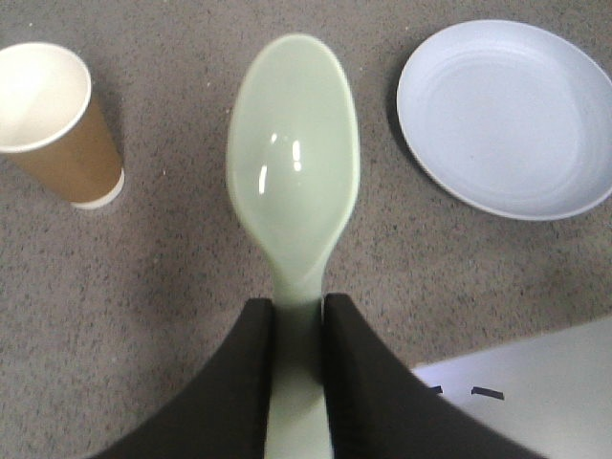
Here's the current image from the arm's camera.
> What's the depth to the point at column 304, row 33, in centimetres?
51.8cm
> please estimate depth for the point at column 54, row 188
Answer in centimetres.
38.3cm
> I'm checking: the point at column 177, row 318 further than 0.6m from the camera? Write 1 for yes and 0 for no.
0
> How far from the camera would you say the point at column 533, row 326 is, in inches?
15.9in
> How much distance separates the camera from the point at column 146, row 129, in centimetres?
47.5cm
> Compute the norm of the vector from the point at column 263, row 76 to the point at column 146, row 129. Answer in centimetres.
37.0cm
